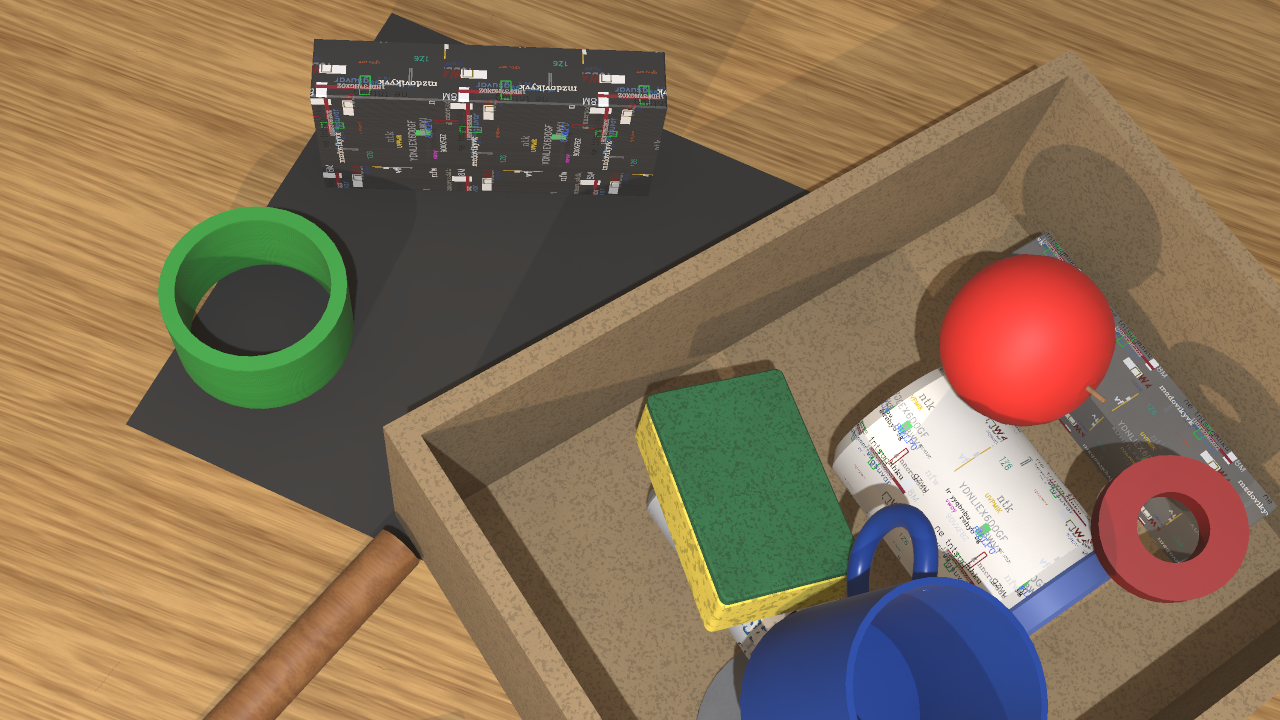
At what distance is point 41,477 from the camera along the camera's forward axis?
73.2 cm

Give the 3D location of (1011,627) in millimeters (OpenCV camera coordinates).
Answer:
(146, 105, 583)

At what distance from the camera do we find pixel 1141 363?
30.59 inches

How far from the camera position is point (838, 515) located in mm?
661

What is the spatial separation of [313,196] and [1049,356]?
40.4 cm

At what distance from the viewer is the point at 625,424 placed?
77.3 cm

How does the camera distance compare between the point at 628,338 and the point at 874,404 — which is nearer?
the point at 628,338

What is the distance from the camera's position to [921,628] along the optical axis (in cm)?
63.4

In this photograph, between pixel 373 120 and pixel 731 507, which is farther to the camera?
pixel 373 120

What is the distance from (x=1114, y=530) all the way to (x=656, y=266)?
0.284 m

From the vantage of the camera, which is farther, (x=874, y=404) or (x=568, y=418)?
(x=874, y=404)

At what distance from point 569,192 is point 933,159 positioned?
20.7 centimetres

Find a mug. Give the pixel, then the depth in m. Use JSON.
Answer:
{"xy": [903, 650], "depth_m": 0.659}

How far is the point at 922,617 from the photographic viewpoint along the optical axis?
62.5 centimetres

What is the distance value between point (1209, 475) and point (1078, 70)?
0.718 ft

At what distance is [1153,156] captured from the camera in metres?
0.736

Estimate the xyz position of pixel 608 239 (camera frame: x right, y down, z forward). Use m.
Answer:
(-0.017, -0.067, 0.821)

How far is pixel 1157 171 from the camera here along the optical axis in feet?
2.402
